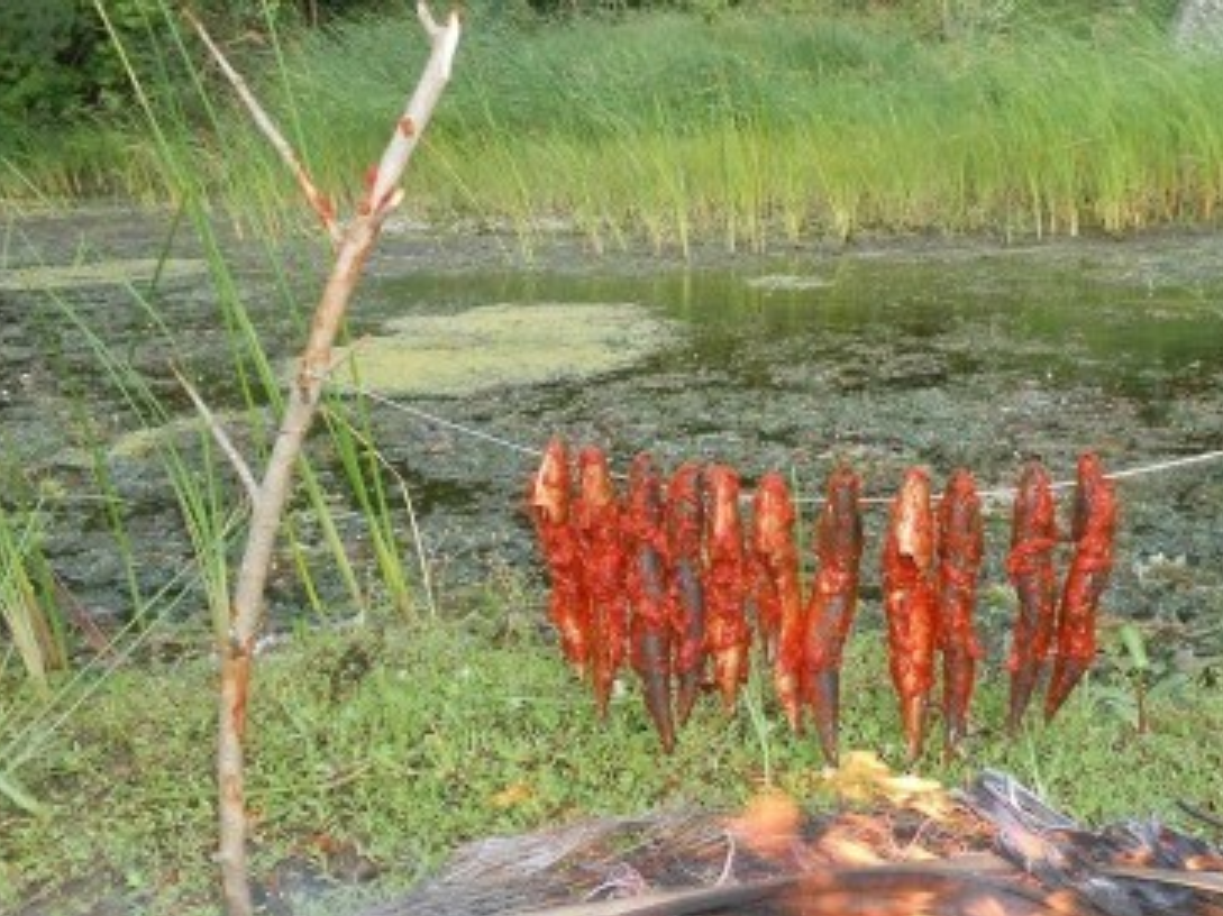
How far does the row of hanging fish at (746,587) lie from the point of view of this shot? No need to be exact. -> 320 centimetres from the camera.
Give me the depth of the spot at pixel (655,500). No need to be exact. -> It's roughly 319 centimetres from the lens.
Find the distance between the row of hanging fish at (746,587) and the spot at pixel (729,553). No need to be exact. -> approx 5 centimetres
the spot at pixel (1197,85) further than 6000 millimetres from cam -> no
